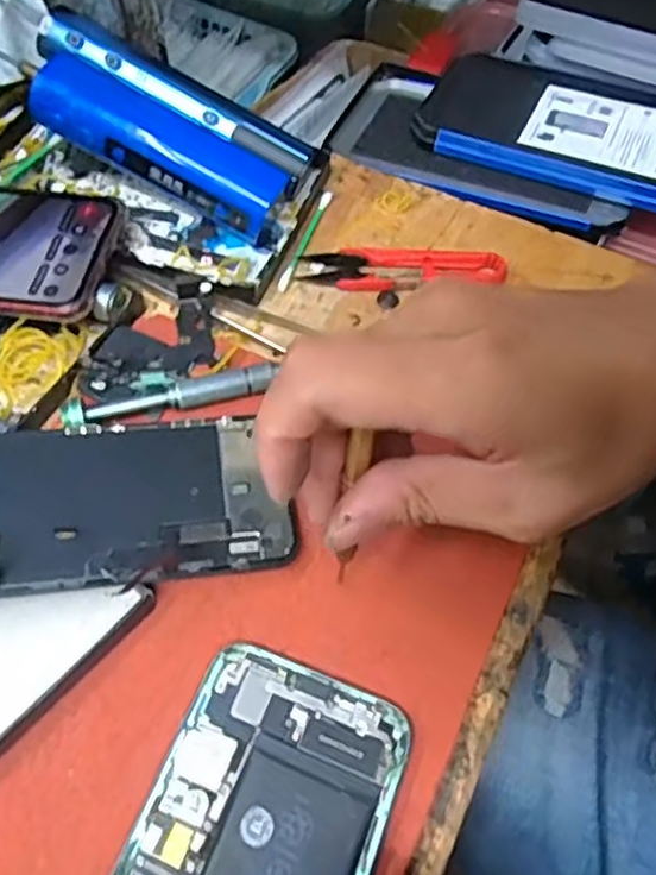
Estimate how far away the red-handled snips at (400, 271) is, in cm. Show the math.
Edge pixels: (296, 269), (507, 269)
True span ≈ 10.6 cm
Span in the image = 507 − 296 = 211 px
Focal length ≈ 790 px
Distance = focal length × true span ÷ span in the image = 790 × 10.6 ÷ 211 = 39.7 cm
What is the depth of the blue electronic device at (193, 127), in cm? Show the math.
Edge pixels: (38, 29), (312, 187)
True span ≈ 16.4 cm
Span in the image = √((312 − 38)² + (187 − 29)²) = 316 px
Distance = focal length × true span ÷ span in the image = 790 × 16.4 ÷ 316 = 41.0 cm
